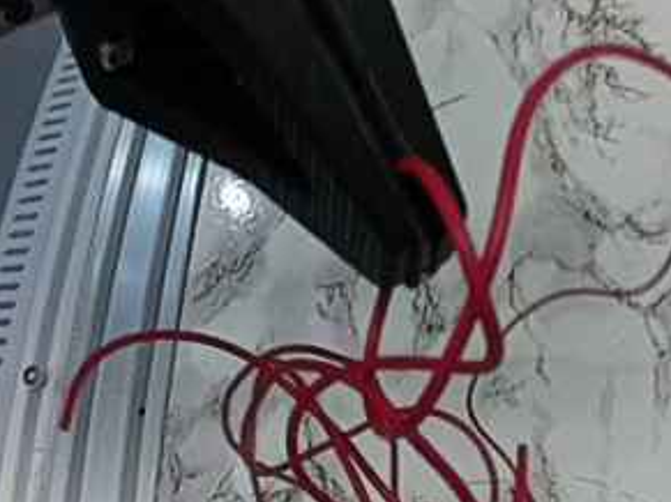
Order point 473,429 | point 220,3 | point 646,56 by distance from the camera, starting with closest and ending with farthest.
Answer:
1. point 220,3
2. point 473,429
3. point 646,56

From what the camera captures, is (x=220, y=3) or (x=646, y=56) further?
(x=646, y=56)

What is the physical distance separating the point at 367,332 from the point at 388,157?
0.816 ft

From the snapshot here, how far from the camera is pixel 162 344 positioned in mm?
356

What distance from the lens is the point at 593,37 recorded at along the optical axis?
0.385 meters

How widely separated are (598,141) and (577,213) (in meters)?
0.040

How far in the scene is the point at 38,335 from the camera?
1.274 ft

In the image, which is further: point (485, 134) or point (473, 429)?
point (485, 134)

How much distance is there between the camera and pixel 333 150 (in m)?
0.091

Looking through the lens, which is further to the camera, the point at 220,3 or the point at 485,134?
the point at 485,134

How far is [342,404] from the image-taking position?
32.8 centimetres

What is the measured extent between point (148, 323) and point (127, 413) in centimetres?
4.4

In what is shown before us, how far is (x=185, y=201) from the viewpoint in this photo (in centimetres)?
40.3

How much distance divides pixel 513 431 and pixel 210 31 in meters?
0.242

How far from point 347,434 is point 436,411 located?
38 mm

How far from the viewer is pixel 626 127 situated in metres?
0.354

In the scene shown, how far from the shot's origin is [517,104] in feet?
1.232

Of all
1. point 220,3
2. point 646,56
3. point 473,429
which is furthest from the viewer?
point 646,56

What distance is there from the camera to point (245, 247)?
1.231 ft

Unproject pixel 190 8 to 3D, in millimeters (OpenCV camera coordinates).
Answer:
(-18, -29, 94)

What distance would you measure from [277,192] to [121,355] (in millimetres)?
277

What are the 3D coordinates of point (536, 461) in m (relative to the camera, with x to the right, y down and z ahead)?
(0.075, 0.082, 0.292)

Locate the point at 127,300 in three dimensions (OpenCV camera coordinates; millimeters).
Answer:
(-102, 24, 383)
